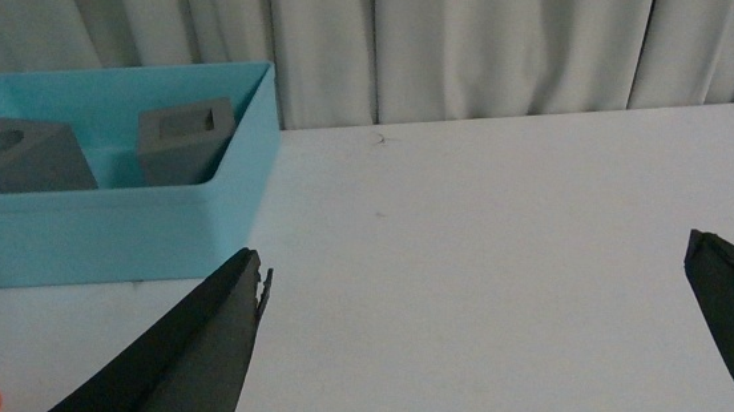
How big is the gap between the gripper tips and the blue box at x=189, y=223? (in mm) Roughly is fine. 373 mm
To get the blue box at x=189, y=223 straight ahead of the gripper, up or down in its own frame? down
